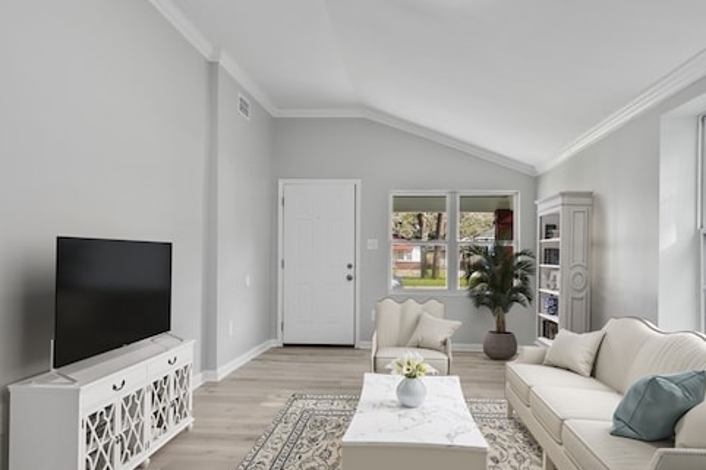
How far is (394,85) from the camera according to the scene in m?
5.12

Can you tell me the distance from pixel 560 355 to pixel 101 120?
11.4 ft

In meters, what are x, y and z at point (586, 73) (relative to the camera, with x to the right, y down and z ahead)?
(1.57, -1.08, 3.40)

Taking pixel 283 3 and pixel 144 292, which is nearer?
pixel 144 292

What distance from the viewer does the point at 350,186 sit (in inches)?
262

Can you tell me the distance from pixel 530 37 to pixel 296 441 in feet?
9.73

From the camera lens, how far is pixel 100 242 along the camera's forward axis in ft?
9.30

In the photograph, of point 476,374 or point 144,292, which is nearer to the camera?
point 144,292

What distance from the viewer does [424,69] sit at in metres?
4.36

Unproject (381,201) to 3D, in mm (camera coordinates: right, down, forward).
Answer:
(374, -434, 6635)

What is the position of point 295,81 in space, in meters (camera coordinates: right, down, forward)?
(-0.62, -1.67, 5.65)

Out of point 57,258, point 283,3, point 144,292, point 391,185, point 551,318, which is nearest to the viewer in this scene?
point 57,258

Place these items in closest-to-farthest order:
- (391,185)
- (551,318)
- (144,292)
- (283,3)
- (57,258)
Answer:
(57,258) < (144,292) < (283,3) < (551,318) < (391,185)

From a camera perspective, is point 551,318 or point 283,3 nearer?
point 283,3

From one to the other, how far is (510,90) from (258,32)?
219 centimetres

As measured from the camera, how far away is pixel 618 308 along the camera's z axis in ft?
13.2

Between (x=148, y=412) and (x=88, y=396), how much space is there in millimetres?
635

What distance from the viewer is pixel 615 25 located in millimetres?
2739

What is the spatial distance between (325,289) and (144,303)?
11.4ft

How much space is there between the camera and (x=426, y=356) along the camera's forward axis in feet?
14.2

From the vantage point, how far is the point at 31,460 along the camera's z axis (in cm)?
237

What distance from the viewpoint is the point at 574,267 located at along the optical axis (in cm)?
457

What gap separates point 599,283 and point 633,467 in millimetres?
2672
